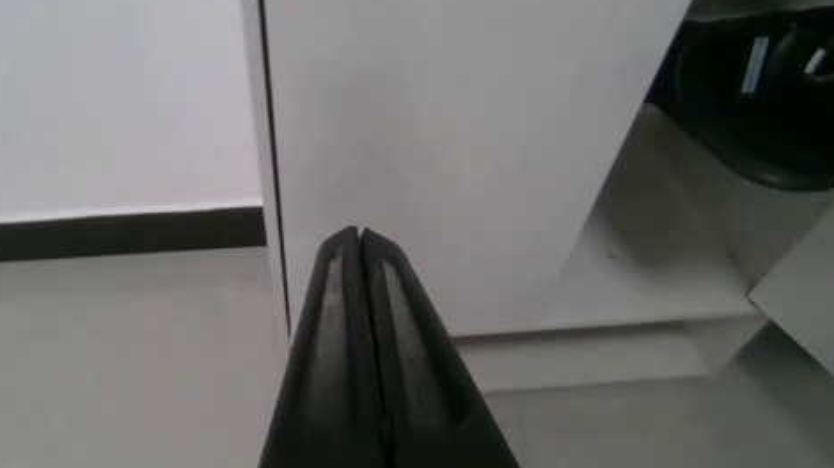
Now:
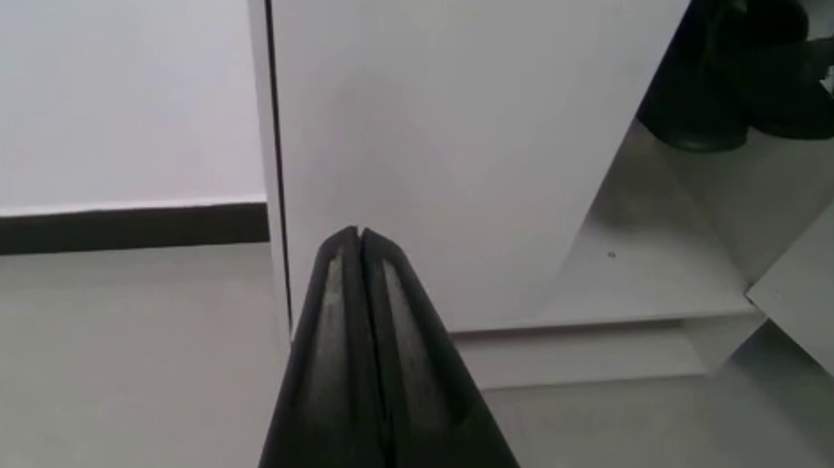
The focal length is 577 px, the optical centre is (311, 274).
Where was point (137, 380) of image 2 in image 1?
[136, 386]
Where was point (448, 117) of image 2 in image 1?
[444, 118]
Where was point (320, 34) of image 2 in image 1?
[315, 36]
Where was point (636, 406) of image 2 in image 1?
[637, 407]
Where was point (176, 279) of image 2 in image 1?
[174, 284]
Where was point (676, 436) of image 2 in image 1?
[679, 437]
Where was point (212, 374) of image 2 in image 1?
[211, 379]
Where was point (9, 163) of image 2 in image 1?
[6, 170]
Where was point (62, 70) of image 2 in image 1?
[58, 75]
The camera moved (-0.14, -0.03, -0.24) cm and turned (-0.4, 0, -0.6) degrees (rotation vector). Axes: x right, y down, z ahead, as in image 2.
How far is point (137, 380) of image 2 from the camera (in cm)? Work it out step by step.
In image 1: (136, 386)
Lens distortion: small
With the camera's turn undone = (136, 386) rotated by (0.4, 0, 0.6) degrees = (135, 380)
Parallax in x = 135 - 137 = -2 px, too small to triangulate
Estimated depth ≈ 58.9 cm
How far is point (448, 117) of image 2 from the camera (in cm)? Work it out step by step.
In image 1: (444, 118)
Lens distortion: small
With the camera's turn undone = (444, 118) rotated by (0.4, 0, 0.6) degrees = (446, 115)
Parallax in x = 446 - 448 = -2 px, too small to triangulate
Estimated depth ≈ 31.7 cm
